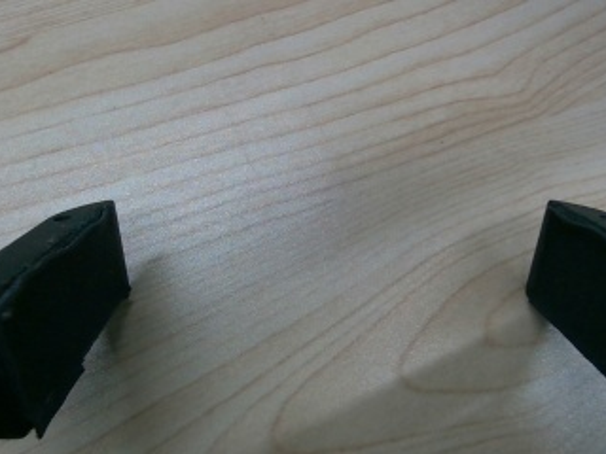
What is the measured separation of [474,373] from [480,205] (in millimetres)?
35

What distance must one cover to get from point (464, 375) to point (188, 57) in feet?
0.289

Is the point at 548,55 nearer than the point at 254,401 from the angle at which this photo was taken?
No

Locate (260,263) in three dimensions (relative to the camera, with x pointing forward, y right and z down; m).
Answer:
(0.080, -0.008, 0.007)

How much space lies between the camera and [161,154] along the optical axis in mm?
85

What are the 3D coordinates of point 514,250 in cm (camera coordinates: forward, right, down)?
(8.7, 4.4, 0.5)

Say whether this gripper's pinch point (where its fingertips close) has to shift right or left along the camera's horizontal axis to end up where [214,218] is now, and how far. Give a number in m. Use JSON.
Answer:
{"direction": "left", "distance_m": 0.026}

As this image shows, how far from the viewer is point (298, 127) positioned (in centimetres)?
9.0

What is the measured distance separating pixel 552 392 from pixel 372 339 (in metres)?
0.036

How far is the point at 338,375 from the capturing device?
76 millimetres

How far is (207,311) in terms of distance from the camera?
77 mm

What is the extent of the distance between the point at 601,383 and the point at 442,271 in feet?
0.120

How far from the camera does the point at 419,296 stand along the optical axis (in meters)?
0.082

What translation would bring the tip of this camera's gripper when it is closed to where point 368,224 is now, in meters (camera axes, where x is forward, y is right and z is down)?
(-0.026, 0.005, -0.003)

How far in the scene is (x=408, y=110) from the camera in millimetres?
94

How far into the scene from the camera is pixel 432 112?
0.095 meters

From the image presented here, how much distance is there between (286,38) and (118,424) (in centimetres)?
8.7

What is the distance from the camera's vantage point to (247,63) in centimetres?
9.3

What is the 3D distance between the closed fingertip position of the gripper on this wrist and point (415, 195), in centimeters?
2.9

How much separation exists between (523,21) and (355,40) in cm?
4.5

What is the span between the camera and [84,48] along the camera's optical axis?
89 millimetres

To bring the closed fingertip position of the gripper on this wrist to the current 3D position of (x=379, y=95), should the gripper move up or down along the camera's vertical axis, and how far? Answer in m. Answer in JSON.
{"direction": "up", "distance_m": 0.032}

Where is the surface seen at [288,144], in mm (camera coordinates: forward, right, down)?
(89, -3, -18)
